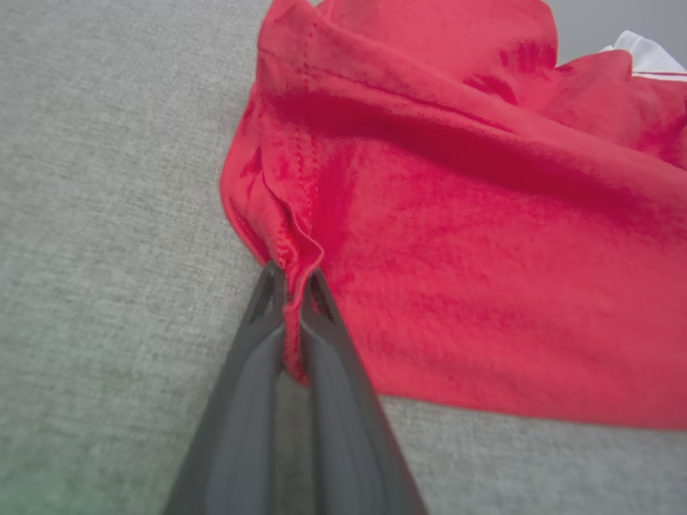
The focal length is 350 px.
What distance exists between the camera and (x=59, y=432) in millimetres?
63

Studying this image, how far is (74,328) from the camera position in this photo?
7.1 centimetres

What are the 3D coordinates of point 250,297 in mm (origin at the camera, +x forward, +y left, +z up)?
(83, 22, -10)

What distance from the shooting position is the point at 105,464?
6.3 centimetres

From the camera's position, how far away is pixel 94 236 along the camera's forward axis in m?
0.082

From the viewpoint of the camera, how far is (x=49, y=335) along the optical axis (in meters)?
0.069

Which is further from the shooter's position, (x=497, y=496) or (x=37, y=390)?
(x=497, y=496)

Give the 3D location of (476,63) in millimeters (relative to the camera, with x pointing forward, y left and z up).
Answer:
(152, -56, 82)

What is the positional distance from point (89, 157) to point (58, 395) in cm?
6.5

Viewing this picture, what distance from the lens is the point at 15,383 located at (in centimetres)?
6.3

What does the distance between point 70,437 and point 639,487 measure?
137mm

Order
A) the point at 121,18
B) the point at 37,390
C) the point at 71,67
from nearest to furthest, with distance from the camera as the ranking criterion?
the point at 37,390 → the point at 71,67 → the point at 121,18

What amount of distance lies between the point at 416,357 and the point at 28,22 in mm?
181

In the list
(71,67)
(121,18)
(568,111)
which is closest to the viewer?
(71,67)

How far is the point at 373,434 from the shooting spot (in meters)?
0.060

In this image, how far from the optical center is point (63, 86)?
102mm

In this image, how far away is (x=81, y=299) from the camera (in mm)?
75

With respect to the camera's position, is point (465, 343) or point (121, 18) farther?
point (121, 18)

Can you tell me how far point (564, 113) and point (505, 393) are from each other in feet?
0.447

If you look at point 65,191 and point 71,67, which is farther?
point 71,67

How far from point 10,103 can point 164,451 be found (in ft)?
0.372

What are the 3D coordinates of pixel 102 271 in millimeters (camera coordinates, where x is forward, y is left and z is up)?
(79, 58, -4)

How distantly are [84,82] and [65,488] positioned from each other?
118mm
